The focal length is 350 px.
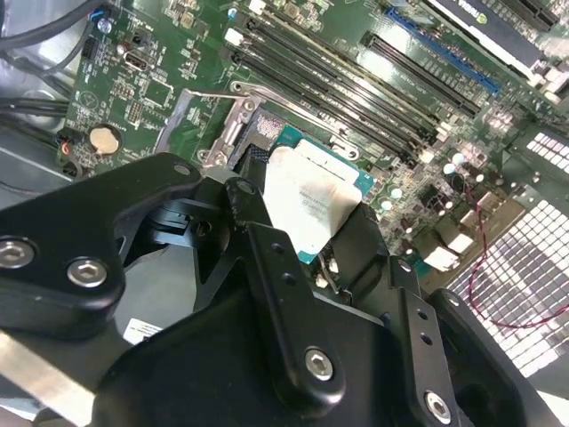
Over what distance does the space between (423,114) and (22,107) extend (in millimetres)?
286

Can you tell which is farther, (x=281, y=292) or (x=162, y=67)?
(x=162, y=67)

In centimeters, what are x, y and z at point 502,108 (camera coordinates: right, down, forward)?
(15.3, -7.2, 24.3)

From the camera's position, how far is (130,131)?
0.252 m

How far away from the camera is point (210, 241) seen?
113 millimetres

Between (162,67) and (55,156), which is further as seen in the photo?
(55,156)

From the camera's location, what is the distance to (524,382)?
0.093 meters

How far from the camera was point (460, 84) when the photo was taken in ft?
0.770

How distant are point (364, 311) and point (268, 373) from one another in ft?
0.189

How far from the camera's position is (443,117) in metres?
0.246

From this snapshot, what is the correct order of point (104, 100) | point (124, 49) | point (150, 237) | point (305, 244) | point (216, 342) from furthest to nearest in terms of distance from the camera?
point (104, 100)
point (124, 49)
point (305, 244)
point (150, 237)
point (216, 342)

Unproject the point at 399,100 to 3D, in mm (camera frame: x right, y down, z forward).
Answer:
(79, -75, 239)

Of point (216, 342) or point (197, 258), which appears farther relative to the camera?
point (197, 258)

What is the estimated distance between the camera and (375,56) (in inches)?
8.87

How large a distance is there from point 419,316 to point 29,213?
9.5 centimetres

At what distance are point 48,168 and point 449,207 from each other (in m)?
0.304

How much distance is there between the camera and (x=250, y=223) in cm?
9.4

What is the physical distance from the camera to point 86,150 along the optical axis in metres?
0.260

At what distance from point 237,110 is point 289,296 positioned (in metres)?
0.185

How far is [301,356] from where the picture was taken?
0.209 feet

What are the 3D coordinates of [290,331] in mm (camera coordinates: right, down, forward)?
(1, 23, 67)

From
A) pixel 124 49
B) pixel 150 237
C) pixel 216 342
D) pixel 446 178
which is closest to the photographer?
pixel 216 342

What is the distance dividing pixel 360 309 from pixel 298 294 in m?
0.049
